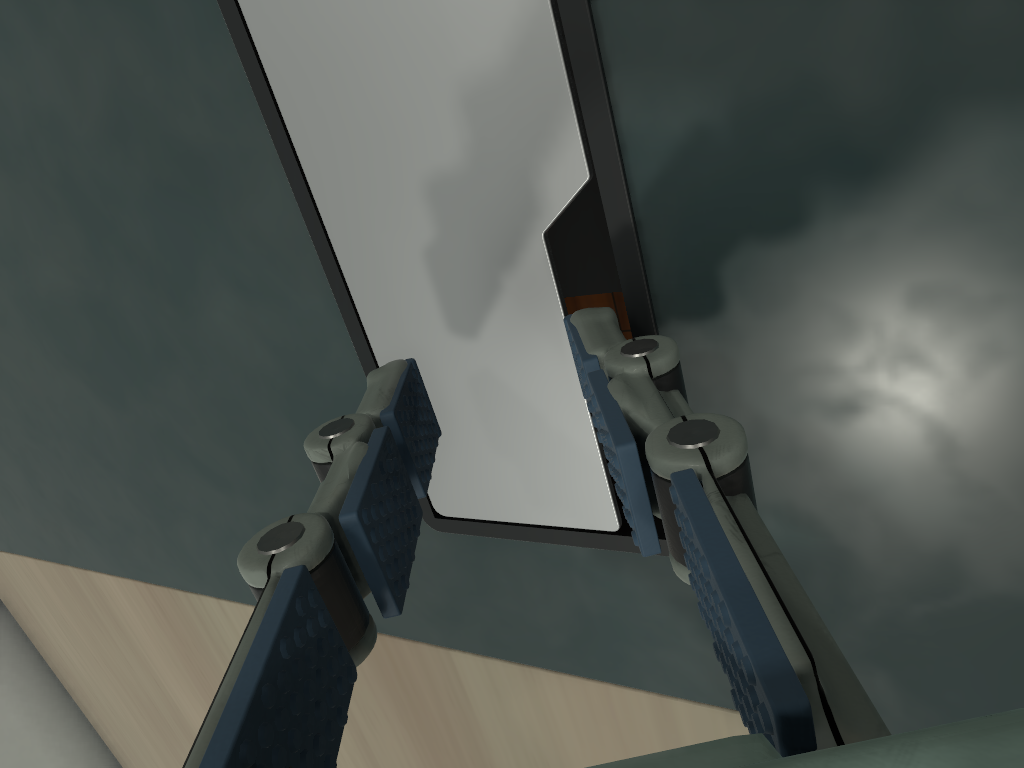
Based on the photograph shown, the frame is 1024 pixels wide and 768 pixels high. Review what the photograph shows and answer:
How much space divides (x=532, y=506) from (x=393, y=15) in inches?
6.04

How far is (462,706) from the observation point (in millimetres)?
327

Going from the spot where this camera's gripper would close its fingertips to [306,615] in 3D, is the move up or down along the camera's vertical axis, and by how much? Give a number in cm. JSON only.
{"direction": "down", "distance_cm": 2.9}

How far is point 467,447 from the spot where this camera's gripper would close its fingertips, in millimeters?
71

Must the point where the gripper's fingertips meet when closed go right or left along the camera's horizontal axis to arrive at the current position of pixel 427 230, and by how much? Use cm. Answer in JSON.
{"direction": "left", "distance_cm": 2.2}

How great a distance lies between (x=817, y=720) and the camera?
2.69 inches

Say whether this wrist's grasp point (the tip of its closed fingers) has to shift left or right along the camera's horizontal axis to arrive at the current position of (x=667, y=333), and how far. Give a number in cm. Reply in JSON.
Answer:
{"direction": "right", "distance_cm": 4.4}

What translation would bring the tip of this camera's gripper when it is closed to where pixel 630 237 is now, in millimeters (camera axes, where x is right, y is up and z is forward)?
(33, 43, 5)

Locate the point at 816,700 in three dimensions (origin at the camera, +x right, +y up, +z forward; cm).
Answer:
(3.0, -3.1, 6.9)

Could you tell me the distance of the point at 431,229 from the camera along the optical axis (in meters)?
0.201

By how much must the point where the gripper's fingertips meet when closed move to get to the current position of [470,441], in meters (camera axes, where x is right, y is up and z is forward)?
(-0.011, -0.013, 0.066)

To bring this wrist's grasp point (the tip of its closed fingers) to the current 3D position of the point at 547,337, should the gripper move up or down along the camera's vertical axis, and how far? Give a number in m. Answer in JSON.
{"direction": "up", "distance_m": 0.020}

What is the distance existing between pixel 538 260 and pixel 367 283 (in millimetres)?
64

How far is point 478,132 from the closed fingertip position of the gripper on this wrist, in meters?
0.073

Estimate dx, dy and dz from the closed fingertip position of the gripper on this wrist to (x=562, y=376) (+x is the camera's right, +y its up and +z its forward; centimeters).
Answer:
(1.8, 0.9, 3.4)

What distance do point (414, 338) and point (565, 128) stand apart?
0.283 ft

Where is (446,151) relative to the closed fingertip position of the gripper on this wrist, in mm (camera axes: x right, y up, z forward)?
(-15, 69, 17)

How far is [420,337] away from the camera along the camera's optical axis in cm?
22.4

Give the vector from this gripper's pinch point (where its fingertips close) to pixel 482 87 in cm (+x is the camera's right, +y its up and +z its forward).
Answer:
(-0.5, 8.1, 0.3)

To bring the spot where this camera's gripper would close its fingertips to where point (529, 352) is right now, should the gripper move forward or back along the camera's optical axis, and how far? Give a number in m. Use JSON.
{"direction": "forward", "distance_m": 0.036}
